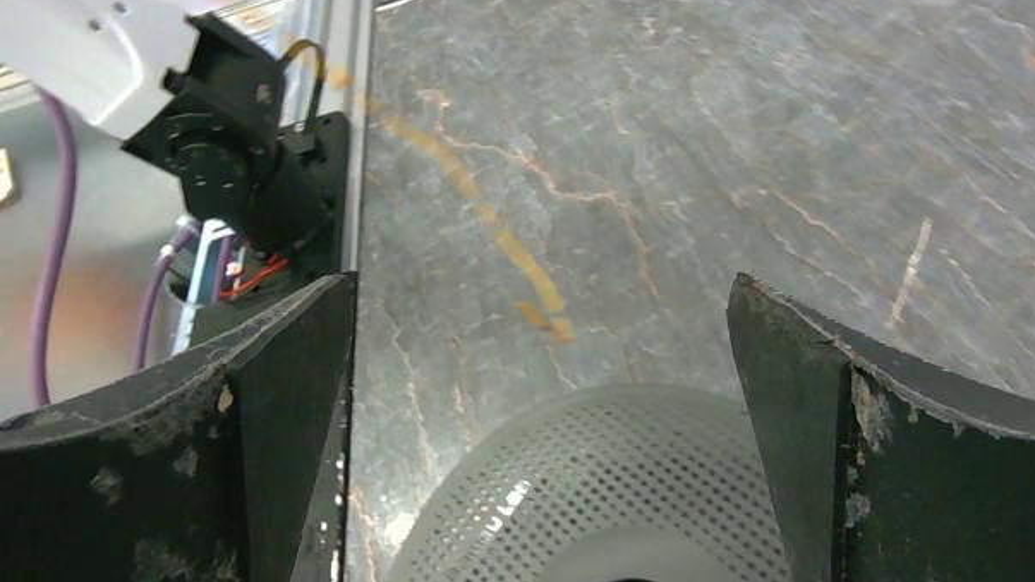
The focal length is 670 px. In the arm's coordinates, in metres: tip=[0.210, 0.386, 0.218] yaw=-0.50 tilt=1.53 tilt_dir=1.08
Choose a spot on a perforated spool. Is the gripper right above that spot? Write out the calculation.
Perforated spool: pixel (601, 478)
Spot straight below the gripper: (623, 475)
Gap right in the picture ≈ -0.008 m
Gap up in the picture ≈ 0.000 m
Picture right, in the arm's axes = (cos(yaw), sin(yaw)) = (cos(-0.50), sin(-0.50)) = (0.878, -0.479)
Picture up, in the arm's axes = (-sin(yaw), cos(yaw)) = (0.479, 0.878)
Move = gap right × picture right + gap up × picture up = -0.008 × (0.878, -0.479) + 0.000 × (0.479, 0.878) = (-0.007, 0.004) m
New position = tip + move = (0.210, 0.386) + (-0.007, 0.004) = (0.203, 0.390) m
Length of the move = √((-0.007)² + 0.004²) = 0.008 m
Lined up (within 0.02 m)? 0.008 < 0.02, so yes
